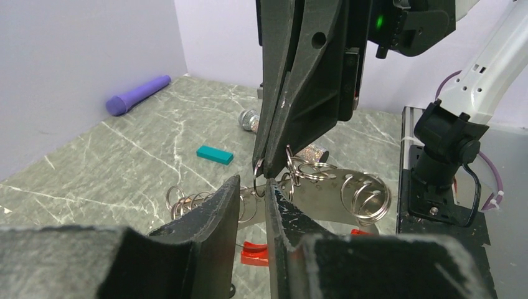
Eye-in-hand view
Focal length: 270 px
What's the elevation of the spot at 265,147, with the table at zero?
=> 10.5 inches
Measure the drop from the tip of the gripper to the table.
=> 9.9 inches
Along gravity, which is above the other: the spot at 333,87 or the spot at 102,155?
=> the spot at 333,87
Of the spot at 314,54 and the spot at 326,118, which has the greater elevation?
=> the spot at 314,54
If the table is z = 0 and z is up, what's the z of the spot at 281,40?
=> 12.3 inches
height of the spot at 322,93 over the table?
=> 11.0 inches
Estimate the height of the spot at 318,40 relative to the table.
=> 12.3 inches
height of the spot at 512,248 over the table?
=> 0.0 inches
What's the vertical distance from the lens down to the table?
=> 14.1 inches
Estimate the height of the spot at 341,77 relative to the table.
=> 11.3 inches
